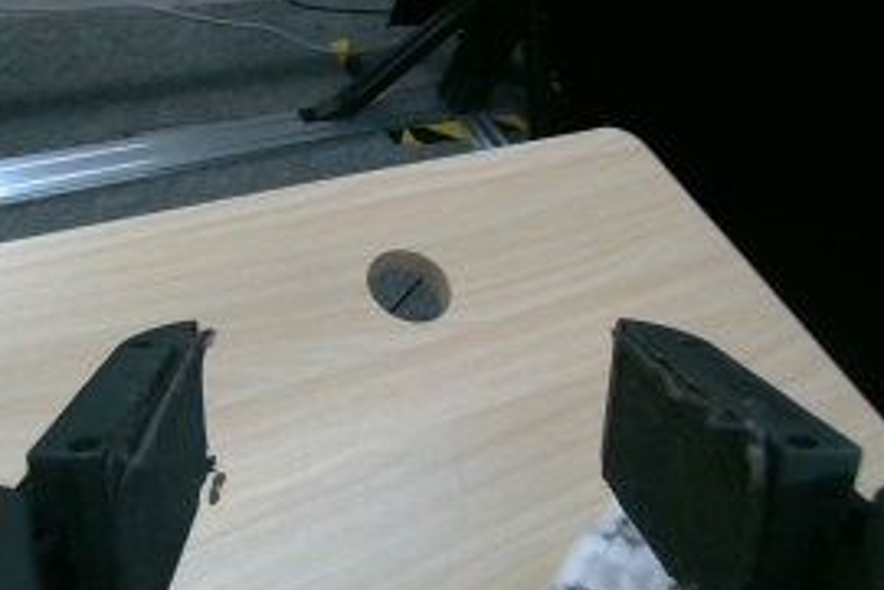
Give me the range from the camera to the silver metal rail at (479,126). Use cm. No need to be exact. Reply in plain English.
The silver metal rail at (479,126) sits 145 centimetres from the camera.

